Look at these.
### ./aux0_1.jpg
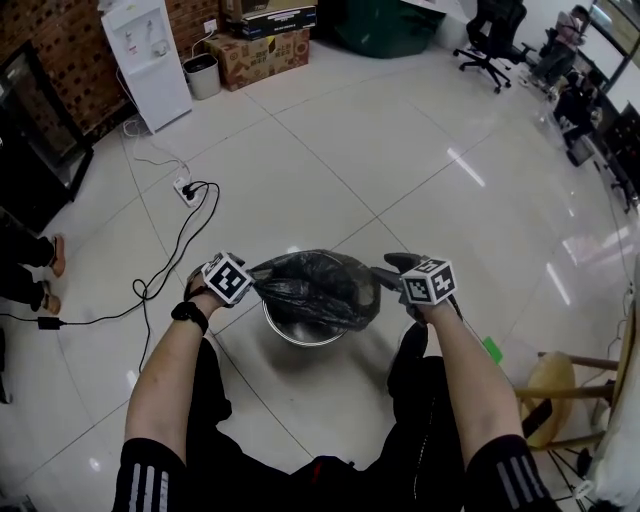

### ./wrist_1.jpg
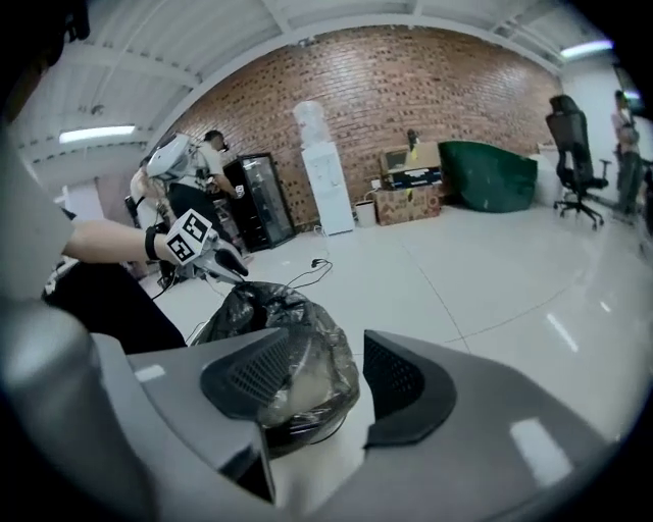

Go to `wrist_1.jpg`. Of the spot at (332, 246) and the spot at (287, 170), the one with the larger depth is the spot at (287, 170).
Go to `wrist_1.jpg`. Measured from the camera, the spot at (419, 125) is 125 cm away.
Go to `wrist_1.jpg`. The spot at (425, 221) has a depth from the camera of 128 cm.
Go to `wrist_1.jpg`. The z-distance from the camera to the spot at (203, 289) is 113 cm.
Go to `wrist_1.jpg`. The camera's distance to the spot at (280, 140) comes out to 153 cm.
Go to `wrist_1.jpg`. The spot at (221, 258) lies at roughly 34 cm from the camera.
